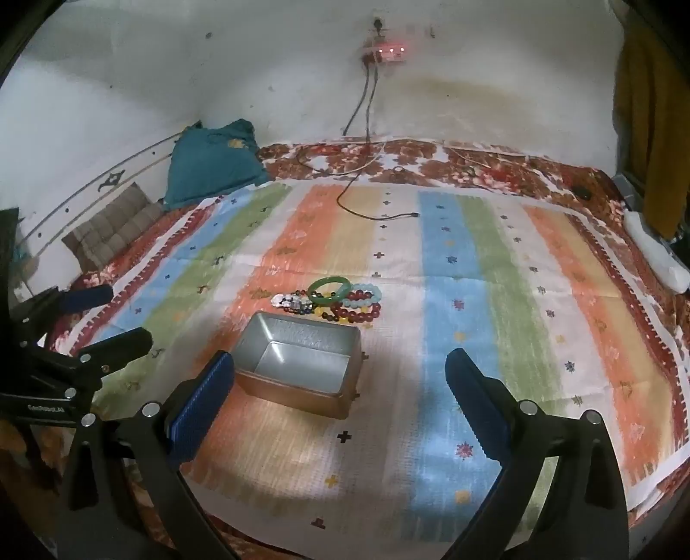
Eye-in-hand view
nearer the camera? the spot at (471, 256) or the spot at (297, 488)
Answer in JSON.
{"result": "spot at (297, 488)"}

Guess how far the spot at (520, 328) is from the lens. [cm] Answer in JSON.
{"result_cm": 35.3}

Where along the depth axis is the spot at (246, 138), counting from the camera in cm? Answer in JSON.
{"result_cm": 105.5}

